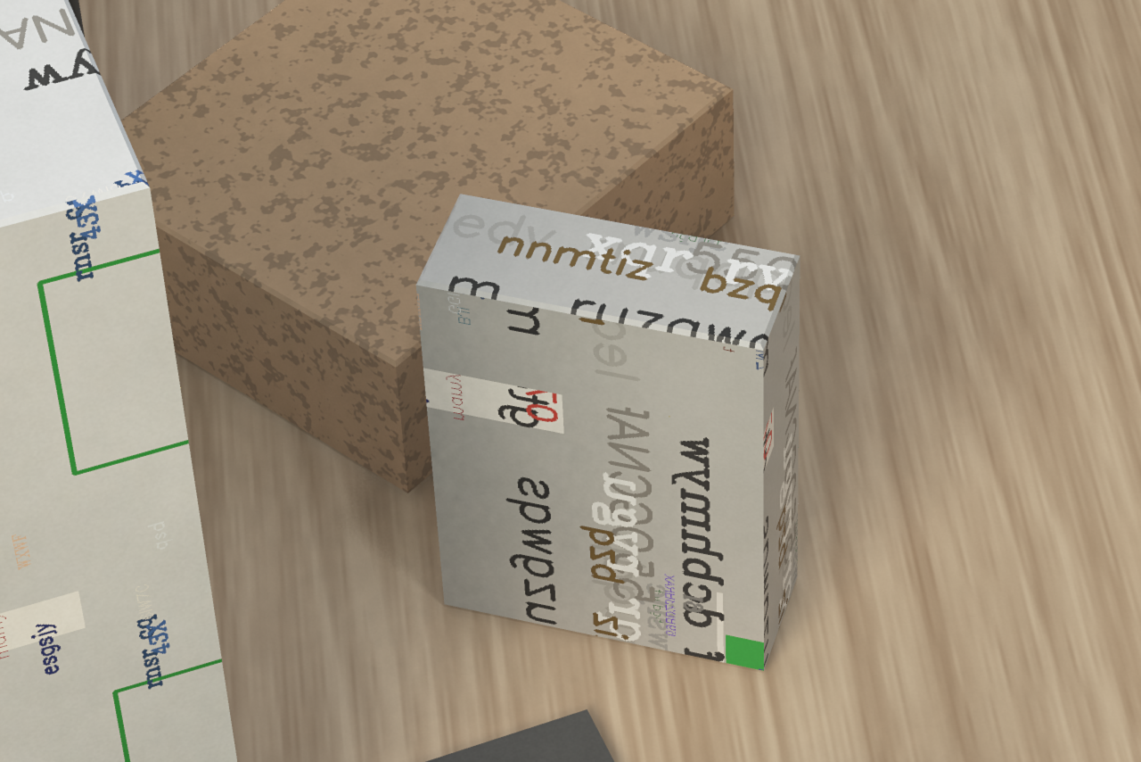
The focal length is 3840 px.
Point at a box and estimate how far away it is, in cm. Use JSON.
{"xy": [371, 172], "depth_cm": 83.3}
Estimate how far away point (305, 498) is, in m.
0.819
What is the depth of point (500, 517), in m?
0.770
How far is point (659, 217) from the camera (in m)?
0.849
